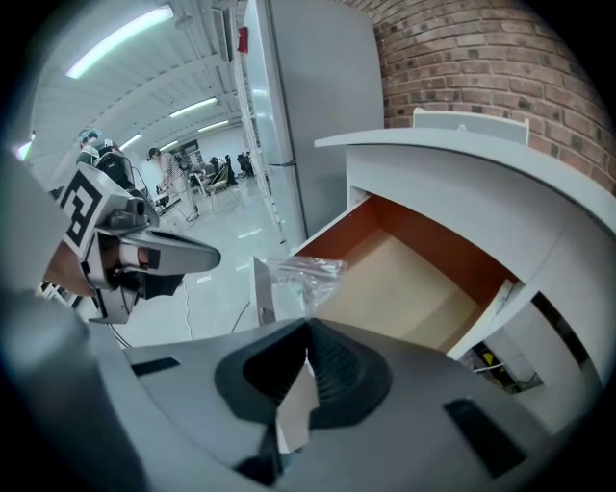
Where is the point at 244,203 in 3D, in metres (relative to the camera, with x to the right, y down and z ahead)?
(-1.204, -0.819, 2.499)

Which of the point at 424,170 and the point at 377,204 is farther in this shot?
the point at 377,204

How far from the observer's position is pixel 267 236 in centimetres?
147.8

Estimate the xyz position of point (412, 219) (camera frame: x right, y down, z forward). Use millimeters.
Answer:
(194, -52, 238)

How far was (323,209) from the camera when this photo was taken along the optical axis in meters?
0.69

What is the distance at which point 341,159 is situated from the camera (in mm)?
581

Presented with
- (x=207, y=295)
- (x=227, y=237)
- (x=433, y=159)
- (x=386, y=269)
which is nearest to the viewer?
(x=433, y=159)

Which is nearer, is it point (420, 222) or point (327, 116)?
point (420, 222)

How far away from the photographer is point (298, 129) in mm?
447

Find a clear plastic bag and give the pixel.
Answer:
(305, 271)

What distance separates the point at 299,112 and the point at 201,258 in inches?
22.79

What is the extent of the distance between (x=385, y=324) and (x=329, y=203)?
1.887 ft

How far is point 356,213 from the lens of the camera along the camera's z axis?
11.87 inches

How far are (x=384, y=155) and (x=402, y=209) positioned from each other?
12.3cm

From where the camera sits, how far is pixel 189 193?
7.092 feet

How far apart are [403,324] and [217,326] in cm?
100.5

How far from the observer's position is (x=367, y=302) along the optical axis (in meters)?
0.27

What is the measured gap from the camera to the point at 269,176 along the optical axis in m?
0.83
